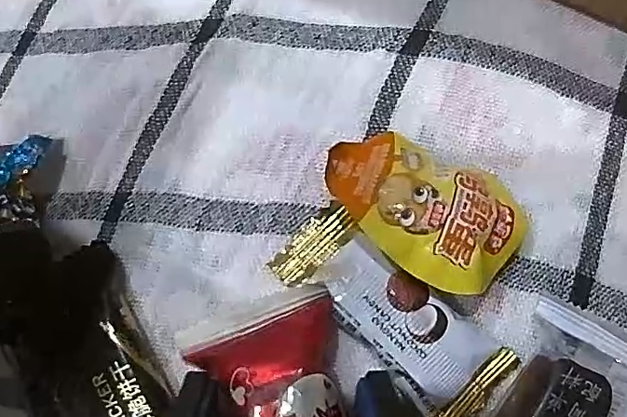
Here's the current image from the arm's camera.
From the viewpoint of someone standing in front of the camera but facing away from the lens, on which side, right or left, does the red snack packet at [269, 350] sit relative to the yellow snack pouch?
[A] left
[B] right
[A] left
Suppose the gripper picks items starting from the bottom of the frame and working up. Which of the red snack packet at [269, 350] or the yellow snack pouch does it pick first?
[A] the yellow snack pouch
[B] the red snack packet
[B] the red snack packet
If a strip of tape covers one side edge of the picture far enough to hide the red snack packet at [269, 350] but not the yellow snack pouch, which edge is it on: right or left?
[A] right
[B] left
[B] left
